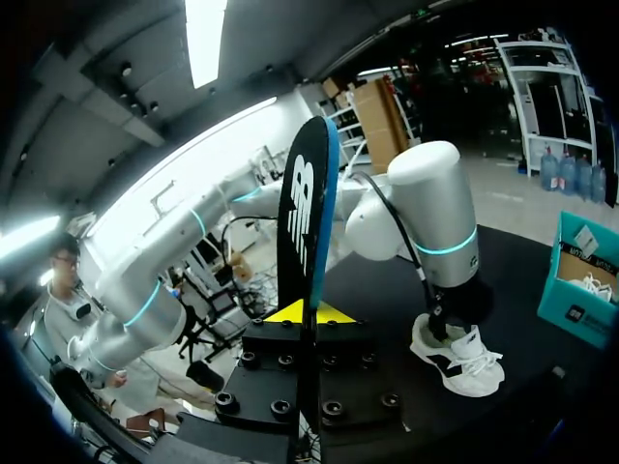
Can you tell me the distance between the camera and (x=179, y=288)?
1.604m

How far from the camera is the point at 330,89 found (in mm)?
4195

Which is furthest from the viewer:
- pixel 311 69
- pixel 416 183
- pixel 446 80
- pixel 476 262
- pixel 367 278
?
pixel 311 69

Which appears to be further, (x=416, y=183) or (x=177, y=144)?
(x=177, y=144)

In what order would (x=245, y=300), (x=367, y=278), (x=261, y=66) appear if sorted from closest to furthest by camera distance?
(x=367, y=278) → (x=245, y=300) → (x=261, y=66)

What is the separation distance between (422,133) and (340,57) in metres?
2.430

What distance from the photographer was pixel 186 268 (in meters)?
1.918

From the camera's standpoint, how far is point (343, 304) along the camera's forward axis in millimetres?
689

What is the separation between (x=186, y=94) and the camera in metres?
2.852

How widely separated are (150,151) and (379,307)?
17.390 ft

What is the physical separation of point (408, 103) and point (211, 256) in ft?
15.725

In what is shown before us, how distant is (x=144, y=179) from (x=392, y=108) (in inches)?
209.91

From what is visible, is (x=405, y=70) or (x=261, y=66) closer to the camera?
(x=405, y=70)

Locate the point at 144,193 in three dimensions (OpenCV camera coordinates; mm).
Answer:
(-3910, -804, 3591)

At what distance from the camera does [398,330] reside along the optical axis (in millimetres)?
496

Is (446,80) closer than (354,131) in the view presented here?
Yes

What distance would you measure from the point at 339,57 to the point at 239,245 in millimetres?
4505

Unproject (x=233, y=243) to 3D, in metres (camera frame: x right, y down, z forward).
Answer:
(-1.470, 0.286, 3.689)

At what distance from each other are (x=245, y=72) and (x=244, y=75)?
176 millimetres

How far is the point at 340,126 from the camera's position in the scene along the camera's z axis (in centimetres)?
466.8

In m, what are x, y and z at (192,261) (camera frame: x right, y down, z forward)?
(-1.212, 0.343, 1.835)

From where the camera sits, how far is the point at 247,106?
406.7 centimetres

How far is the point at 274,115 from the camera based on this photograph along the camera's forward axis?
14.240 feet
